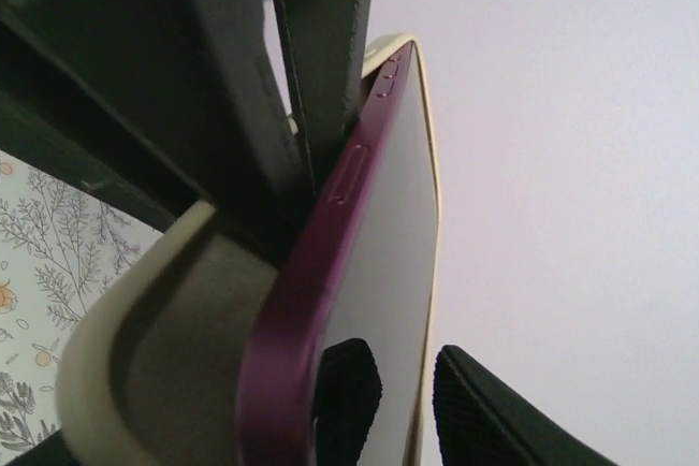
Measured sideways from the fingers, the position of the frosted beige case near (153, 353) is 2 cm left.
